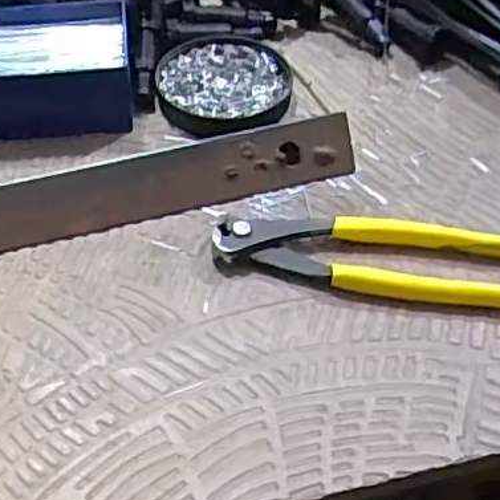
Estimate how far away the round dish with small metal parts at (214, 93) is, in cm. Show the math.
Opposite edges: (153, 86), (292, 86)
Real size ≈ 9.0 cm
Size in pixels = 292 - 153 = 139 px
Focal length ≈ 740 px
Depth = focal length * real size / size in pixels = 740 * 9.0 / 139 = 47.9 cm
